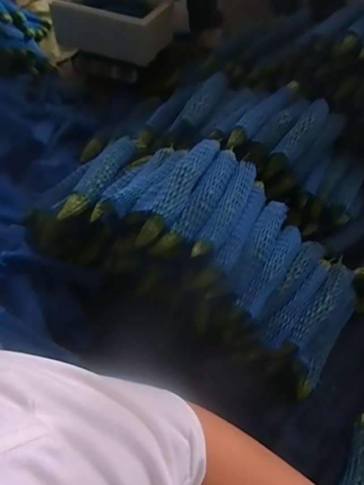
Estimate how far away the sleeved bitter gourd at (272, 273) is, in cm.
75.1
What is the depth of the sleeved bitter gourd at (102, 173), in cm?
89.9
